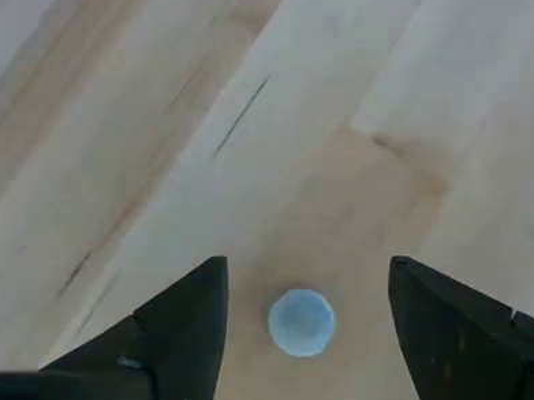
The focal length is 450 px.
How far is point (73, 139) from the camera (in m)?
0.158
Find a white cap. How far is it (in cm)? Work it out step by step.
Position in the image: (301, 321)
Endpoints: (268, 322), (333, 322)
Size in the image = 333 - 268 = 65 px
Actual size ≈ 2.1 cm
Depth = focal length × actual size / size in the image = 450 × 2.1 / 65 = 14.5 cm
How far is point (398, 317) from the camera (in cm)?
11.0
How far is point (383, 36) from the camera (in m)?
0.169
